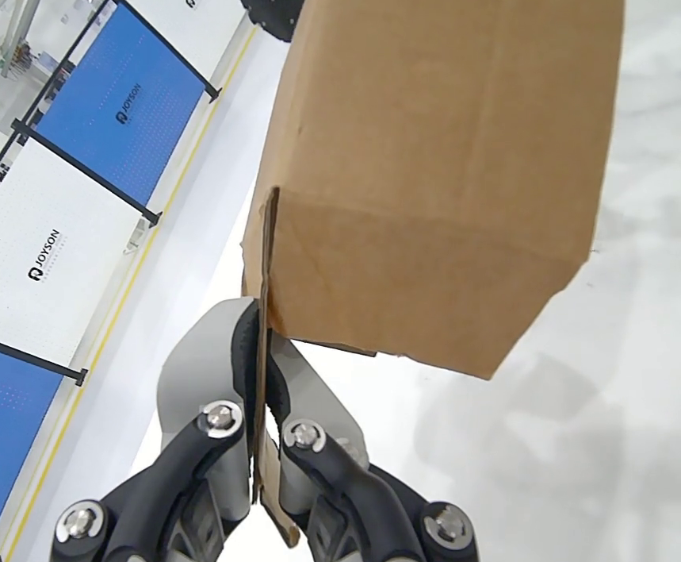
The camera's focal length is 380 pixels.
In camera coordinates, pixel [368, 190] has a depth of 9.9 centimetres.
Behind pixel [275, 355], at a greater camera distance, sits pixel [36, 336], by 202.3 centimetres.
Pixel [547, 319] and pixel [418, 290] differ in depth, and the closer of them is pixel [418, 290].
